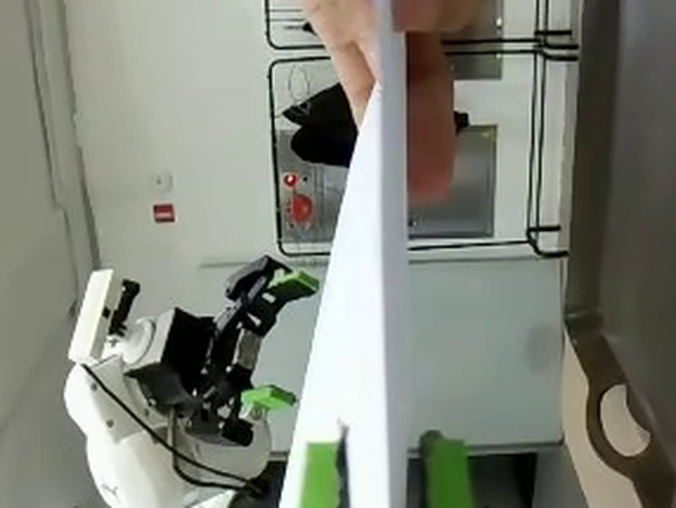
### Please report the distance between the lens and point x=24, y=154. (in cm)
374.8 cm

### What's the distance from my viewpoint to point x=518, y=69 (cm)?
398.3 cm

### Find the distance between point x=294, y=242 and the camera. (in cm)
445.0 cm

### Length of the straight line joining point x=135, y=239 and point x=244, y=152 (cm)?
79.9 cm

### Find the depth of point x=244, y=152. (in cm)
427.8 cm

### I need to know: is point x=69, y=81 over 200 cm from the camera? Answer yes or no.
yes

